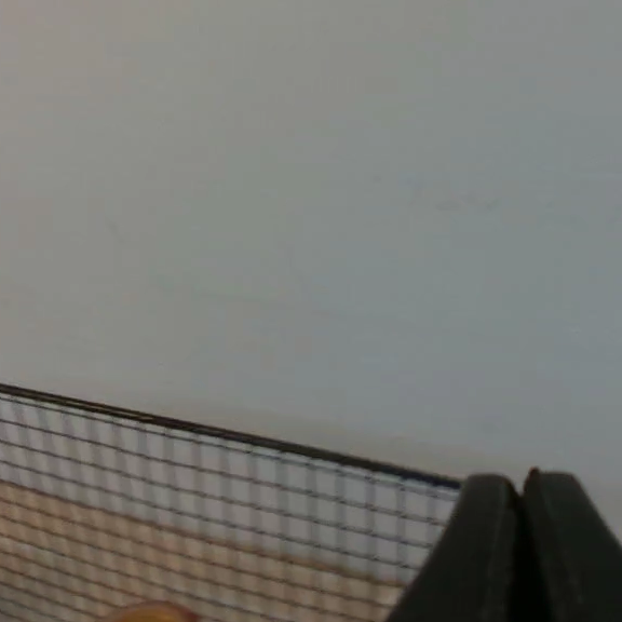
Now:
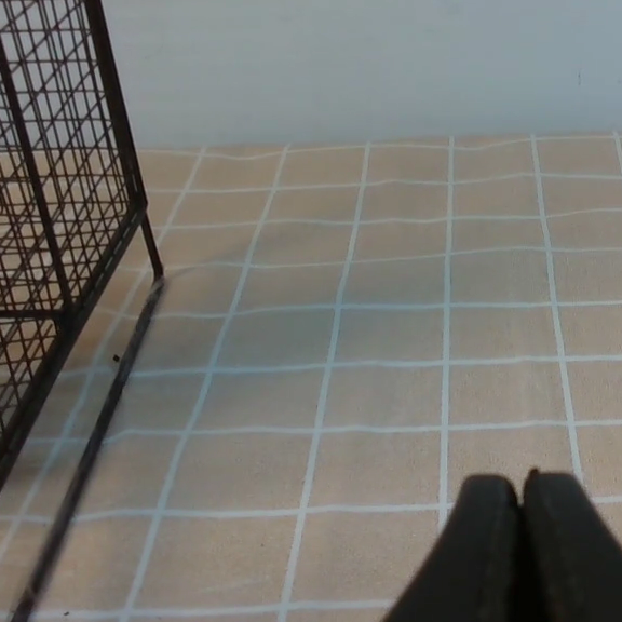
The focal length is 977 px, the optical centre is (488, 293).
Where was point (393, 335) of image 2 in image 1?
out of view
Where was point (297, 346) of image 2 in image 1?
out of view
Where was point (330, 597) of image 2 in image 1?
out of view
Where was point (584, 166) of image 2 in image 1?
out of view
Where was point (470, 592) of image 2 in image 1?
on the gripper
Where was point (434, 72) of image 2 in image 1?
out of view
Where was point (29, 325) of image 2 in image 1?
out of view
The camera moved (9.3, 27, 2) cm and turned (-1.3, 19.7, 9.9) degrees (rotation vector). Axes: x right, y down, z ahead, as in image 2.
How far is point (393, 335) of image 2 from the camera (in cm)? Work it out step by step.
In image 1: out of view, so can't triangulate
Estimated depth ≈ 43.7 cm
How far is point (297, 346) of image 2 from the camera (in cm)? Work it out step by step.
In image 1: out of view, so can't triangulate
Estimated depth ≈ 43.3 cm
